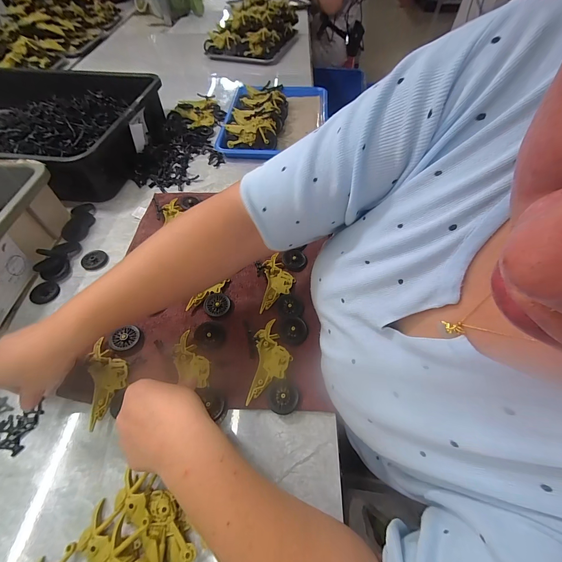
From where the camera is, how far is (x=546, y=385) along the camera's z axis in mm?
158

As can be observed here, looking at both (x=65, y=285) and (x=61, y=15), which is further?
(x=61, y=15)

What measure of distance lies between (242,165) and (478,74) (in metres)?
0.490

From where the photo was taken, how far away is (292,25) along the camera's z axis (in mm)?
1049

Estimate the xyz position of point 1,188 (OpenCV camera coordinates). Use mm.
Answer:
(-491, -162, 482)

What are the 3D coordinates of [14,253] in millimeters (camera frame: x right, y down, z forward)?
(-380, -39, 391)

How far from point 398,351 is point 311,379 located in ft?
0.434

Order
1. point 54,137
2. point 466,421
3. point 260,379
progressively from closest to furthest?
point 466,421 < point 260,379 < point 54,137

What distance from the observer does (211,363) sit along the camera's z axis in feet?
1.125

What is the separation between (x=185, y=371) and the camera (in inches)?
13.10

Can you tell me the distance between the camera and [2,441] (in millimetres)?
302

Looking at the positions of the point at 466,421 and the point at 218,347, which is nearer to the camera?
the point at 466,421

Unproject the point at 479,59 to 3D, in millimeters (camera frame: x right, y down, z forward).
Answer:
(120, -134, 166)

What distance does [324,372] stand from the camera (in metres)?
0.302

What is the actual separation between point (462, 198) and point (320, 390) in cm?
24.5

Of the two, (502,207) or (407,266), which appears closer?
(502,207)

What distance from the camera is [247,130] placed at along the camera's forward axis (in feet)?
1.927

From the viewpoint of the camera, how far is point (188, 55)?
3.325 feet

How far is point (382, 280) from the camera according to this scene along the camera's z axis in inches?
9.30

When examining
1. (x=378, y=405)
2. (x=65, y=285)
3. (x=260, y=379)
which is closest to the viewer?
(x=378, y=405)

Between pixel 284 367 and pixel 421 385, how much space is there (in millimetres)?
164

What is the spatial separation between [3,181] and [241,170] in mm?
413

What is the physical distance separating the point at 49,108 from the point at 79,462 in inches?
26.65
